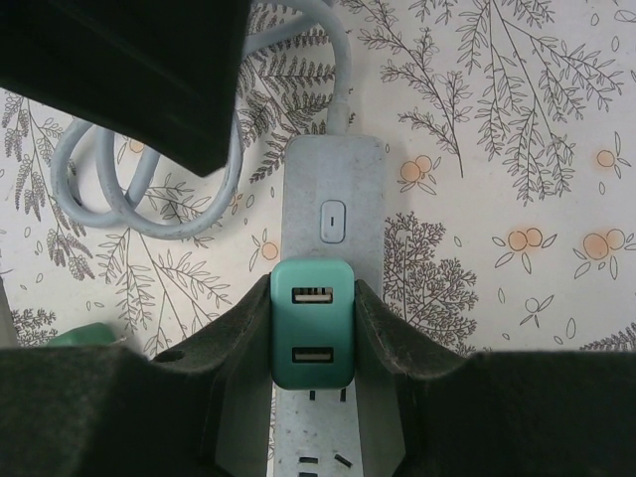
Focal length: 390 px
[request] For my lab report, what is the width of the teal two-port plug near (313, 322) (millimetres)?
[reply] 24 mm.
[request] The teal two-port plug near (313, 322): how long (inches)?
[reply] 1.6 in.
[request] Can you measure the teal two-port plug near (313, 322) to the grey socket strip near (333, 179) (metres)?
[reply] 0.071 m.
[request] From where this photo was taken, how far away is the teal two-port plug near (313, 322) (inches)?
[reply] 4.6 in.
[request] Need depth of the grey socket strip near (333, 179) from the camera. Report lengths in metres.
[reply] 0.167 m.
